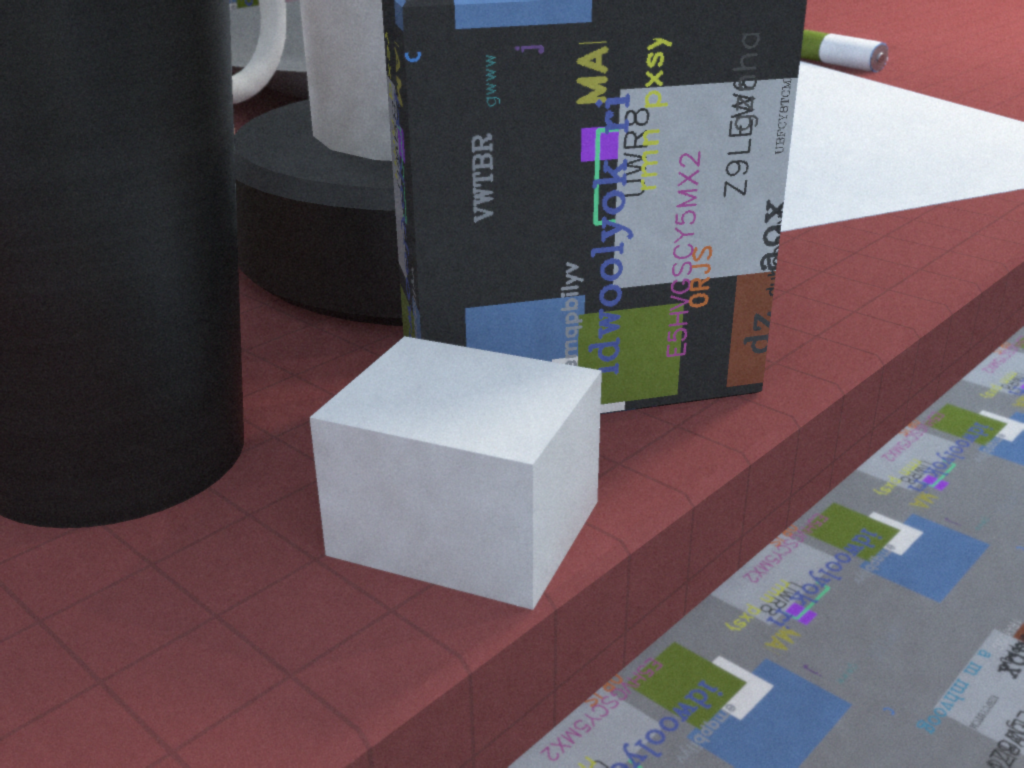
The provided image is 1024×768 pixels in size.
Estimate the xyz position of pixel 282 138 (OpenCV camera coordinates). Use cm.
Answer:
(-6.2, -6.6, 28.1)

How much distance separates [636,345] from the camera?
0.211m

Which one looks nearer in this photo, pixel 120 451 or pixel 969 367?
pixel 120 451

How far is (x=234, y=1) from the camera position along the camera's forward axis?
0.594 meters

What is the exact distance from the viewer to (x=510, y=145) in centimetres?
18.5

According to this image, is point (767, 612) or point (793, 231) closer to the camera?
point (793, 231)

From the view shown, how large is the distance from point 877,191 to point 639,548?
21.7 cm

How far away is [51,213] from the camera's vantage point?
6.01 inches

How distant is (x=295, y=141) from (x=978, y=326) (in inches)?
7.56

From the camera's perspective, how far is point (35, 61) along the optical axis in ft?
0.464

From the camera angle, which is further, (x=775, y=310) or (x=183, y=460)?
(x=775, y=310)

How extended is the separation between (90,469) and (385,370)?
0.053 m

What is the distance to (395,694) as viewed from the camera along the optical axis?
0.147m

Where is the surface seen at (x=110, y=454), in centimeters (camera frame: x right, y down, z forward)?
(-6.8, 1.2, 17.7)

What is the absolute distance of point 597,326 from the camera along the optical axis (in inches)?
8.13

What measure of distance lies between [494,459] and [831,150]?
0.946 ft

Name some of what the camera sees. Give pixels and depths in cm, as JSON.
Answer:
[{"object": "battery", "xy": [844, 51], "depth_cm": 52.5}]

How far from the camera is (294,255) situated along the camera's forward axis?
0.834 feet
